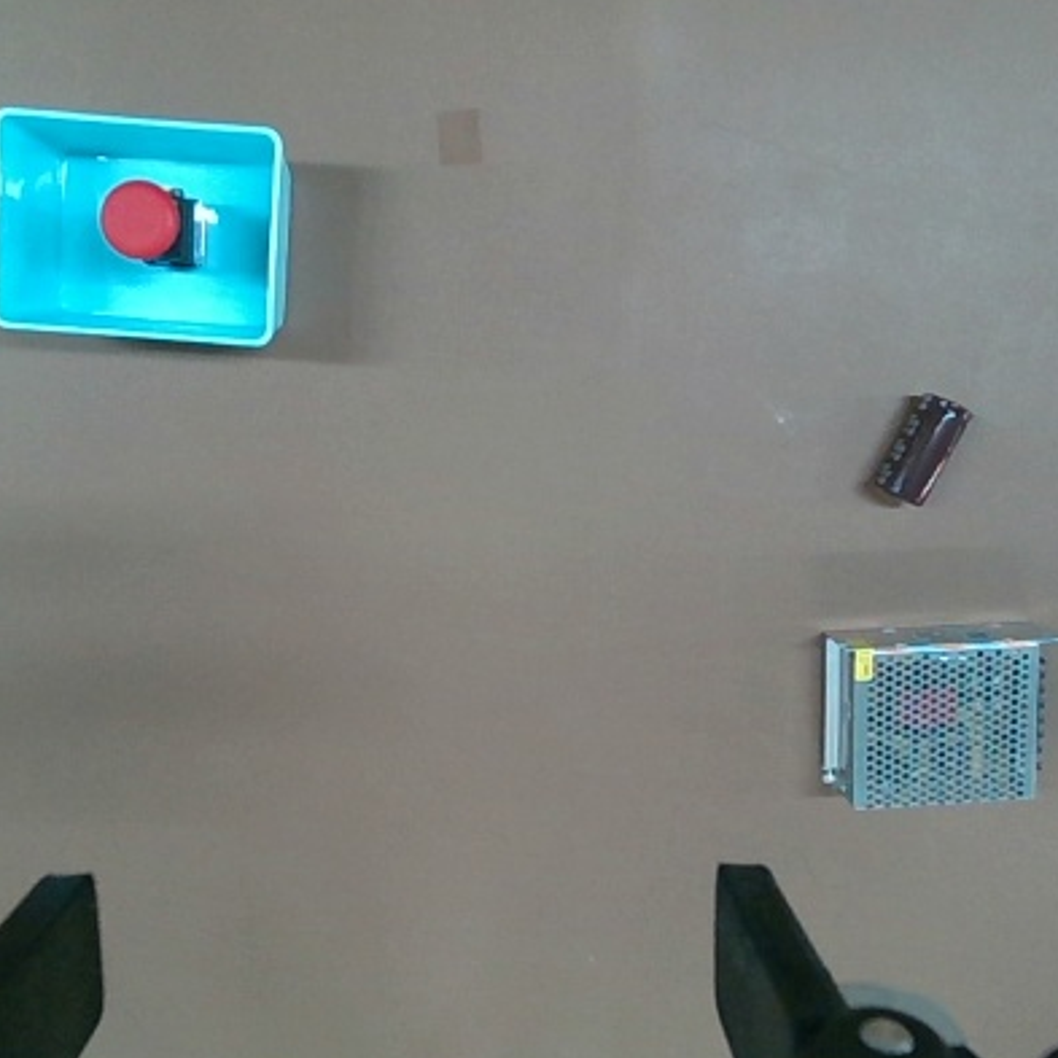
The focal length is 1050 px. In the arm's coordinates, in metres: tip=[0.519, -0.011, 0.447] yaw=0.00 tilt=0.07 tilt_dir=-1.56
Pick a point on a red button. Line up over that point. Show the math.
Red button: at (138, 216)
Where the gripper would land: (461, 481)
Error right in the picture: about -0.154 m
Error up in the picture: about 0.146 m
Picture right, in the arm's axes = (cos(yaw), sin(yaw)) = (cos(0.00), sin(0.00)) = (1.000, 0.000)
Picture up, in the arm's axes = (-sin(yaw), cos(yaw)) = (0.000, 1.000)
Move = error right * picture right + error up * picture up = -0.154 * (1.000, 0.000) + 0.146 * (0.000, 1.000) = (-0.154, 0.146) m
New position = tip + move = (0.519, -0.011) + (-0.154, 0.146) = (0.365, 0.135) m
Distance to move = sqrt((-0.154)^2 + 0.146^2) = 0.212 m
Lined up before the move (within 0.02 m)? 0.212 >= 0.02, so no
